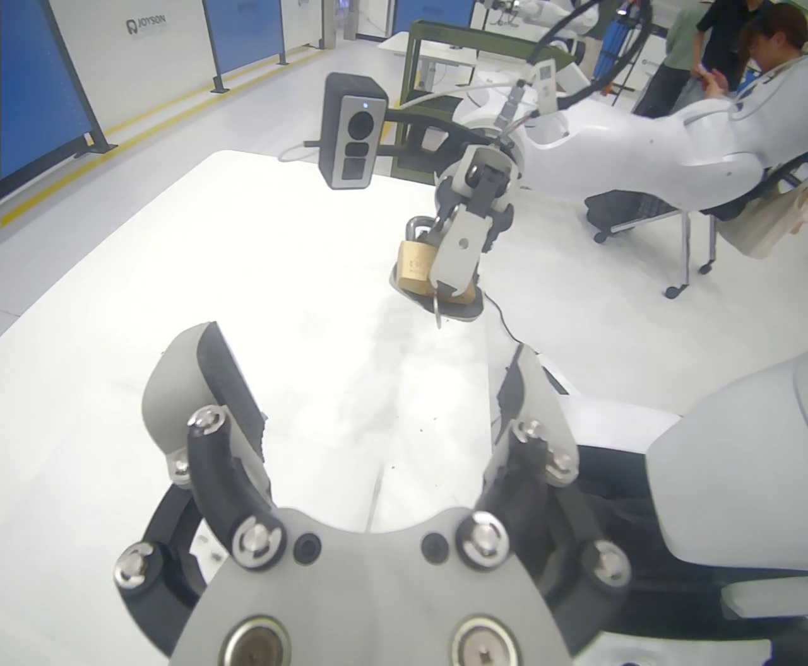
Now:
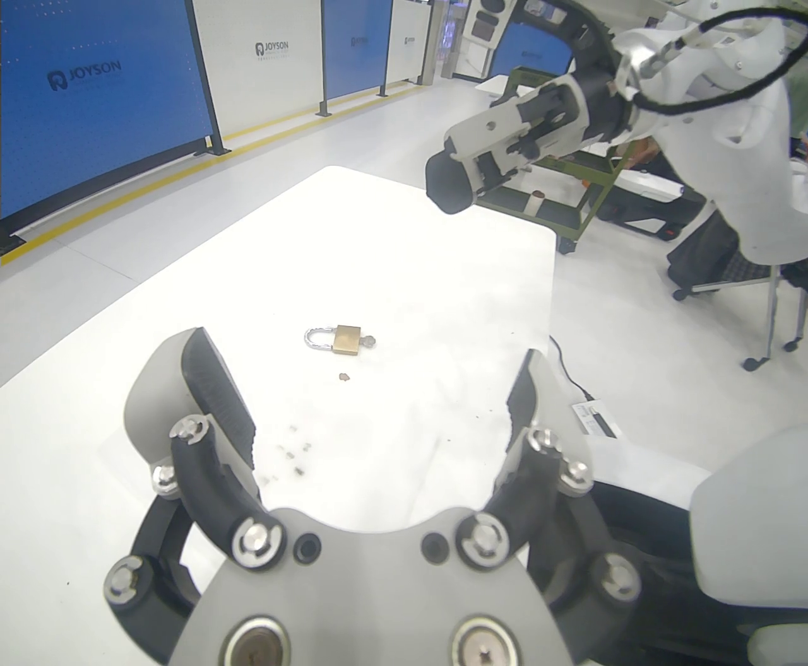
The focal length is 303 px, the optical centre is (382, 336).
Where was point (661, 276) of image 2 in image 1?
[582, 221]
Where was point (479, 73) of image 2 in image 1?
[382, 32]
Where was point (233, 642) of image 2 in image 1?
on the gripper
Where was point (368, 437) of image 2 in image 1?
[299, 487]
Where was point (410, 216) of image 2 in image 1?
[320, 198]
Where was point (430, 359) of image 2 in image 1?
[361, 369]
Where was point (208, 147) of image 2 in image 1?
[90, 146]
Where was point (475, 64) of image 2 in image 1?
[376, 22]
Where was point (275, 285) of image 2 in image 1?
[160, 312]
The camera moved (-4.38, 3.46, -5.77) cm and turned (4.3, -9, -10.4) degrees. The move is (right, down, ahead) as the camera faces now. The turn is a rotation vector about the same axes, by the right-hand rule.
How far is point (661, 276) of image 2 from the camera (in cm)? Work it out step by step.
In image 1: (582, 221)
Lens distortion: too large to triangulate
Depth ≈ 177.2 cm
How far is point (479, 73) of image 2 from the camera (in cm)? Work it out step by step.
In image 1: (382, 32)
Lens distortion: too large to triangulate
Depth ≈ 471.4 cm
